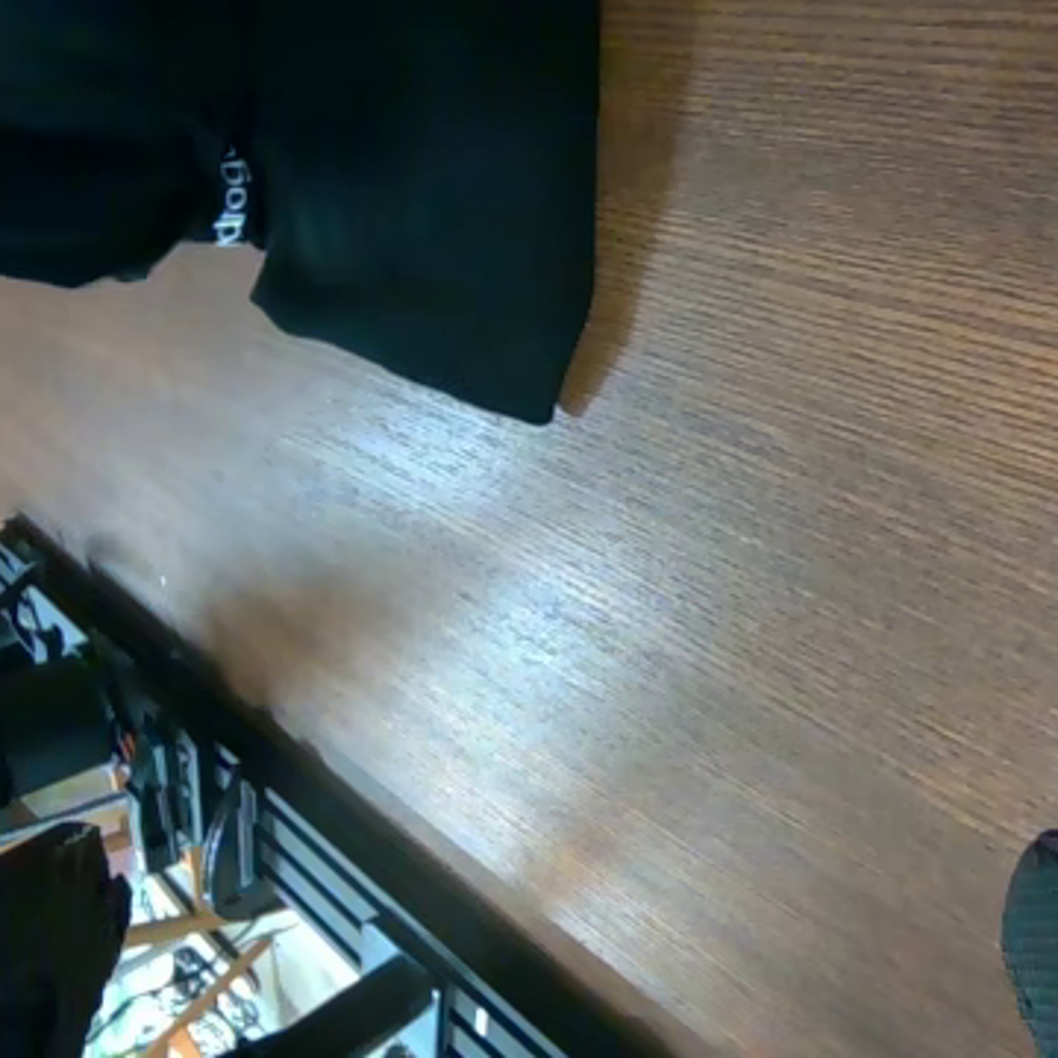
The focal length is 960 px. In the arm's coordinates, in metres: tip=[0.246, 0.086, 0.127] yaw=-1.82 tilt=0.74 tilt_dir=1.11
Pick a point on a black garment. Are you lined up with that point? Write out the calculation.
Black garment: pixel (404, 113)
Spot straight below the gripper: (1019, 553)
Gap right in the image ≈ -0.170 m
Gap up in the image ≈ 0.095 m
Image right, in the arm's axes = (cos(yaw), sin(yaw)) = (cos(-1.82), sin(-1.82)) = (-0.247, -0.969)
Image up, in the arm's axes = (-sin(yaw), cos(yaw)) = (0.969, -0.247)
Move = gap right × image right + gap up × image up = -0.170 × (-0.247, -0.969) + 0.095 × (0.969, -0.247) = (0.134, 0.141) m
Target = tip + move = (0.246, 0.086) + (0.134, 0.141) = (0.380, 0.227) m
Length of the move = √(0.134² + 0.141²) = 0.195 m
Lined up (within 0.02 m)? 0.195 ≥ 0.02, so no
